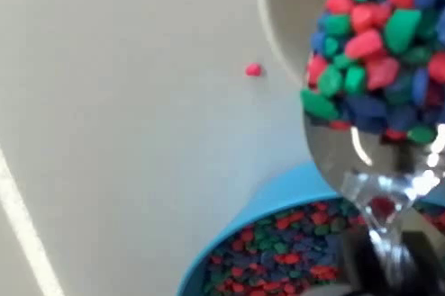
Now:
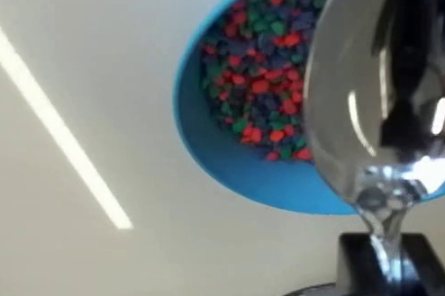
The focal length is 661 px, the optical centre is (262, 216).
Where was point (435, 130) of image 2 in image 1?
moved
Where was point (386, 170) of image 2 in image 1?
moved
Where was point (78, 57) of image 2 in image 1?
[93, 245]
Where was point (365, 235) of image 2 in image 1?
on the gripper
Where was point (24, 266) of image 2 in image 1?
out of view
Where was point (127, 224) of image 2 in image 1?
out of view
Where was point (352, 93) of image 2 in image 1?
out of view
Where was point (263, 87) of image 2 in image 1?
out of view
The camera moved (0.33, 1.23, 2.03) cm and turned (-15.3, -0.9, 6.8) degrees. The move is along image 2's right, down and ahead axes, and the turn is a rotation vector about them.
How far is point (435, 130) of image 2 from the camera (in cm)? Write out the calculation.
In image 1: it moved, so can't triangulate
Estimated depth ≈ 15.3 cm
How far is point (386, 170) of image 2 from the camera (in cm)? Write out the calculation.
In image 1: it moved, so can't triangulate
Estimated depth ≈ 15.6 cm
